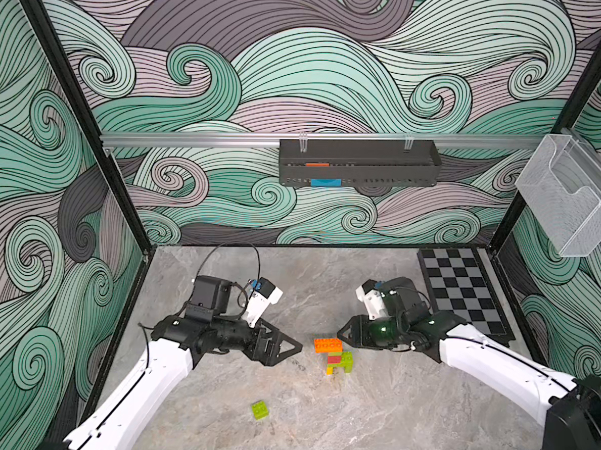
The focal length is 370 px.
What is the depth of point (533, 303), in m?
1.081
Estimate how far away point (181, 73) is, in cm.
86.2
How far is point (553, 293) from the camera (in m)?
0.998
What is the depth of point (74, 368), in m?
0.895
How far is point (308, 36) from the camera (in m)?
0.806
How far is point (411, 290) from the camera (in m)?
0.664
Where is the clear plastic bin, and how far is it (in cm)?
(569, 195), 80.6 cm
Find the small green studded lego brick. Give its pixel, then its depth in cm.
(260, 410), 87.1 cm
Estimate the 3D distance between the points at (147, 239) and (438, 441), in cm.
106.0
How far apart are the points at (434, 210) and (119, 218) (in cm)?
98.0
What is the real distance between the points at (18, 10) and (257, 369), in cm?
91.8
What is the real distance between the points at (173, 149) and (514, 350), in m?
1.075
